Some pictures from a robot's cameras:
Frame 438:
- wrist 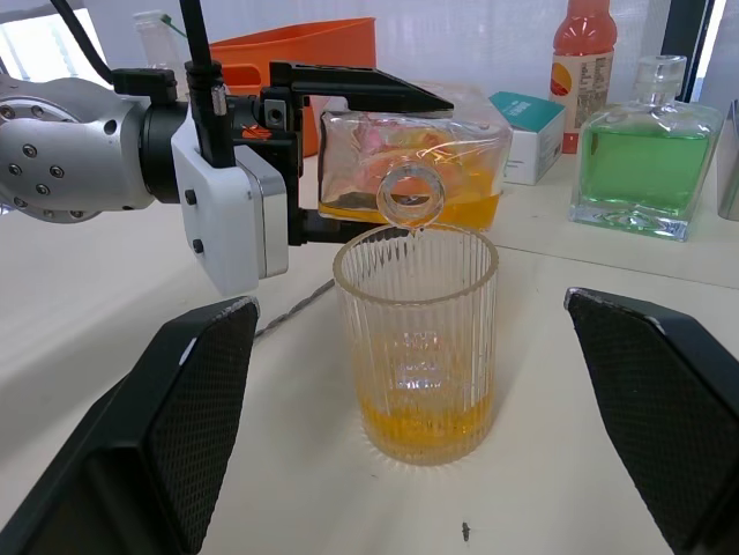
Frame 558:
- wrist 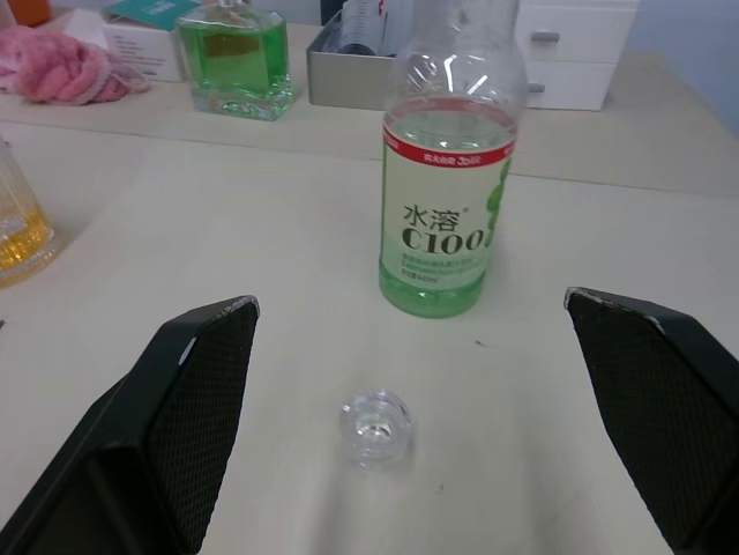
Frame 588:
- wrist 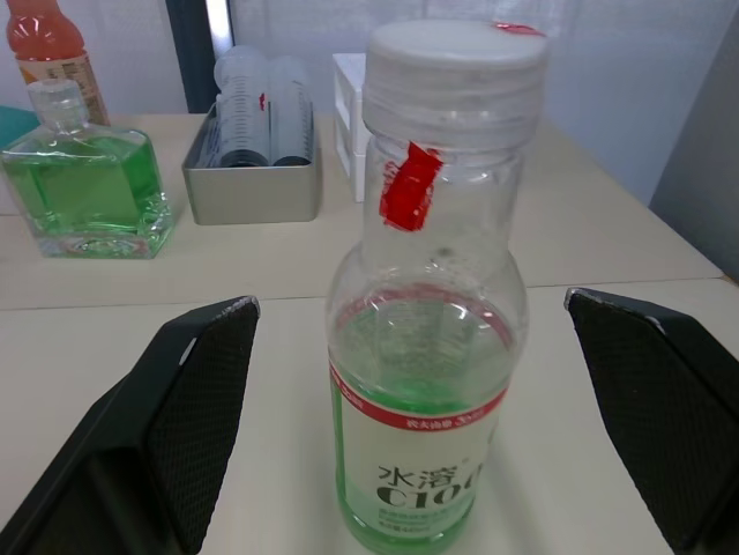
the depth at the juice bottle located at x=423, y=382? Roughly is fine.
0.13 m
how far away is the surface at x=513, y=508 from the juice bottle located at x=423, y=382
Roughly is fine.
0.11 m
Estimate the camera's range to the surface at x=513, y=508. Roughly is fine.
0.20 m
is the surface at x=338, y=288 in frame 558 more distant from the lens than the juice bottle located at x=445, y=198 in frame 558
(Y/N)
Y
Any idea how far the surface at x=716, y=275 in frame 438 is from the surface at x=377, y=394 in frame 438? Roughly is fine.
0.25 m
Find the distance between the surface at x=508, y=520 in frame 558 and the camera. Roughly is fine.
0.17 m
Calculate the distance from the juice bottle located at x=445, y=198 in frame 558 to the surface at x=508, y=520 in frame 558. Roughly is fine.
0.14 m
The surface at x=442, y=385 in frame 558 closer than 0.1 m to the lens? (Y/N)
N
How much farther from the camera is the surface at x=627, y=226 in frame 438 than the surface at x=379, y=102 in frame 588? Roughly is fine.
0.27 m
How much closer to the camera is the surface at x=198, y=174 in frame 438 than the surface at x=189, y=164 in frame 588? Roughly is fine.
0.23 m
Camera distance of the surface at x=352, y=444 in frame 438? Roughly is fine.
0.22 m
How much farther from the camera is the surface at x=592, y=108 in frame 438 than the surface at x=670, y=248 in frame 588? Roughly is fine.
0.12 m
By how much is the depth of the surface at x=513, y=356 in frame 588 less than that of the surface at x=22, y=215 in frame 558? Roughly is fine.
0.13 m
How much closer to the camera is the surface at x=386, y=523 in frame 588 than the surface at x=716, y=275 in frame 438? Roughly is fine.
0.12 m
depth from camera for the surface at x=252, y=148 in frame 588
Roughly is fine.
0.40 m
